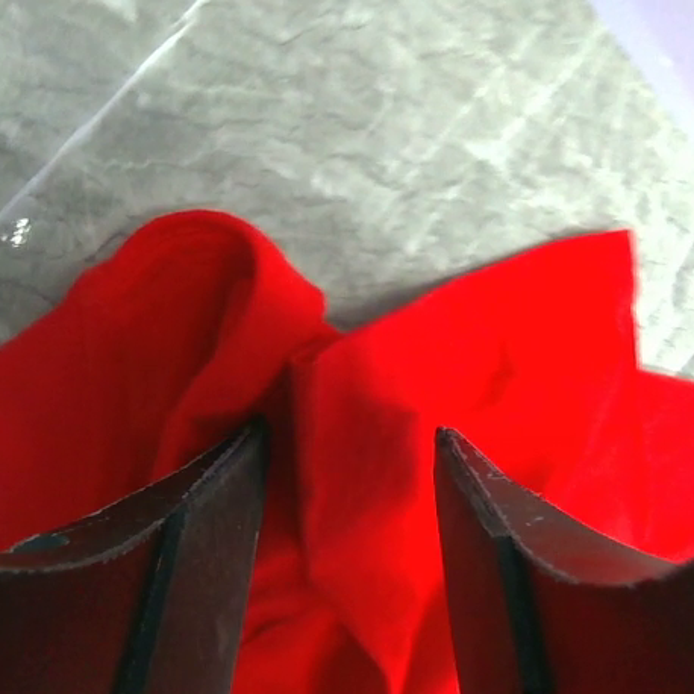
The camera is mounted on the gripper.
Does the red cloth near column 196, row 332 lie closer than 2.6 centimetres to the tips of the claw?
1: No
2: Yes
1: No
